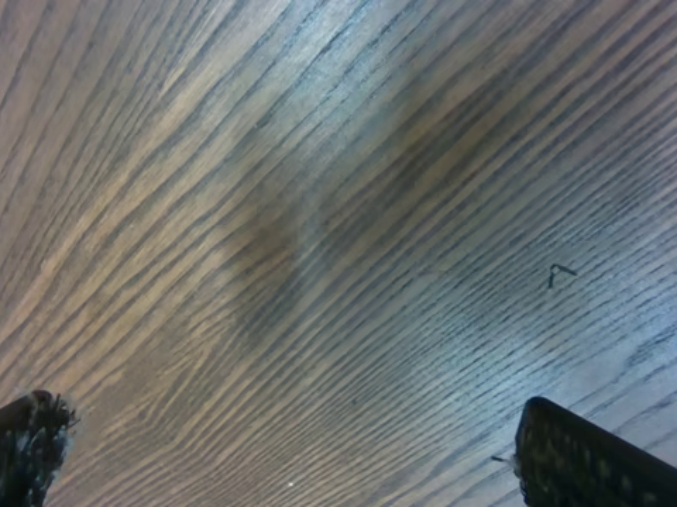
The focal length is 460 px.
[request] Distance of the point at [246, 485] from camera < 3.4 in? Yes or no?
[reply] no
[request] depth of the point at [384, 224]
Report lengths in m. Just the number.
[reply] 0.153
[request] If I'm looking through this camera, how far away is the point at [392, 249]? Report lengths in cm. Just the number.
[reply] 15.5
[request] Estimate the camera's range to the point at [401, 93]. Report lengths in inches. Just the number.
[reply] 5.4
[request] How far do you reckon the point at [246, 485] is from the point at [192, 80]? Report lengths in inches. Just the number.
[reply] 6.9
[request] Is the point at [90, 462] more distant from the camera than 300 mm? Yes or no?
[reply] no
